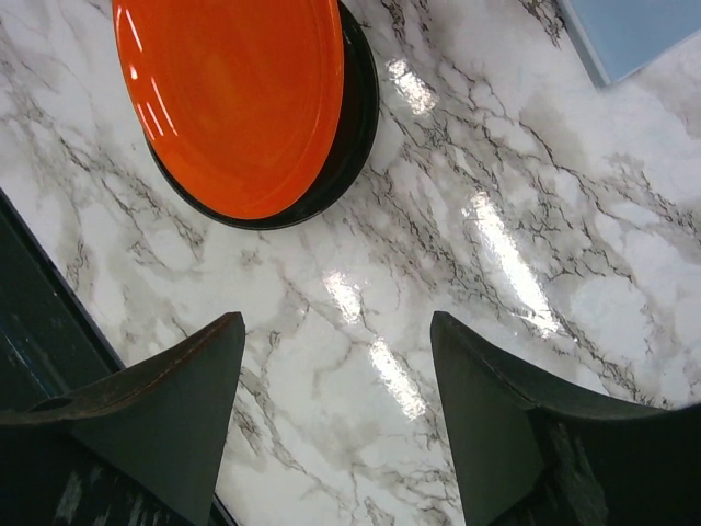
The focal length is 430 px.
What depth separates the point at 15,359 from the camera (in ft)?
1.14

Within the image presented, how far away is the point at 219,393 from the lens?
0.12 m

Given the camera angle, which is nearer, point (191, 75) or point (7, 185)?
point (191, 75)

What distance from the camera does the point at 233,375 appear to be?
0.14 metres

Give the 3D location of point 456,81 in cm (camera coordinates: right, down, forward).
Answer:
(6.2, -11.2, 26.0)

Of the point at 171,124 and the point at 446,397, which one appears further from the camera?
the point at 171,124

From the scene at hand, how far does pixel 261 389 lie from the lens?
0.33 meters

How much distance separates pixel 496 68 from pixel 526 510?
0.817 ft

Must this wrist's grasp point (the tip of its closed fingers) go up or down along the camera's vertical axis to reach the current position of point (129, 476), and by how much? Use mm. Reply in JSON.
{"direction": "down", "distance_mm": 17}

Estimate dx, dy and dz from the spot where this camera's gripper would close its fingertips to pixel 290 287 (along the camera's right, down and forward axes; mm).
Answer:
(-38, -4, 156)

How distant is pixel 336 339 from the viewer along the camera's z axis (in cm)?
30.9

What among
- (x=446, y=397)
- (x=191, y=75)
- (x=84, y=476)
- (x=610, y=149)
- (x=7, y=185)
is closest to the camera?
(x=84, y=476)

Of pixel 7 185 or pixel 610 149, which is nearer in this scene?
pixel 610 149

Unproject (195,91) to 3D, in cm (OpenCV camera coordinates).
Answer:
(-8.5, -9.3, 22.8)

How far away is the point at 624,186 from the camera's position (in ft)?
0.85

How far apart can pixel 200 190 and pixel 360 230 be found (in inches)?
4.12

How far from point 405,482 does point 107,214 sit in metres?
0.30

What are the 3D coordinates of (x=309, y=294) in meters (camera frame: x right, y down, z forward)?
(-0.031, 0.020, 0.304)

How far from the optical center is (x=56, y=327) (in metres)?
0.34

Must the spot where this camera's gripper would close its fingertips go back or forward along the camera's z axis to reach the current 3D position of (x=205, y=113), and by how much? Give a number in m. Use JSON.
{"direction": "forward", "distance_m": 0.080}

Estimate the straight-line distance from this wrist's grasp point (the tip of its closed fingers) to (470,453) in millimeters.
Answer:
64

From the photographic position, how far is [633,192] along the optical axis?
260 millimetres

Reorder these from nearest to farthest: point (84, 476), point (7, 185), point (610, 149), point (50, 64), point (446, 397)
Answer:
1. point (84, 476)
2. point (446, 397)
3. point (610, 149)
4. point (50, 64)
5. point (7, 185)

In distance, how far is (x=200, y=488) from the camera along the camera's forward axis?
0.11m

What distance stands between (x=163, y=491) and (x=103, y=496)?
2.1cm

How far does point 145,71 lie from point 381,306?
0.655 ft

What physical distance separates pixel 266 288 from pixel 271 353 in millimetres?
50
